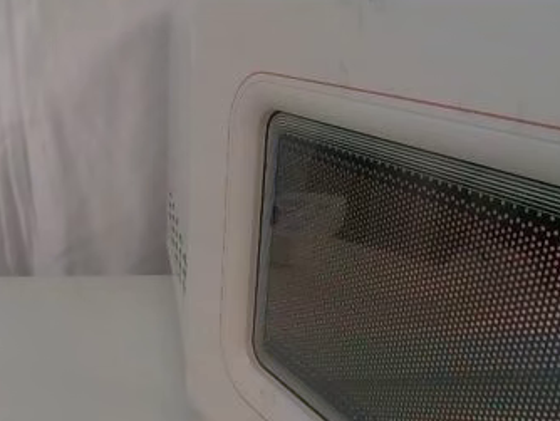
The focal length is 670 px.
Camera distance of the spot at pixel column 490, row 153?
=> 0.198 m
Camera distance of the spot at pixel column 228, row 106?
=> 0.315 m
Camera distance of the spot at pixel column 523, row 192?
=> 0.193 m
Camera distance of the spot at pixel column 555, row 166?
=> 0.182 m
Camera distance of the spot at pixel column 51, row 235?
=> 0.661 m
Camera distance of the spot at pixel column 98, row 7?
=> 0.613 m
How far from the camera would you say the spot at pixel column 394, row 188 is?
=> 0.235 m
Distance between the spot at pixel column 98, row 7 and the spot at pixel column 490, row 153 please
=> 0.503 m
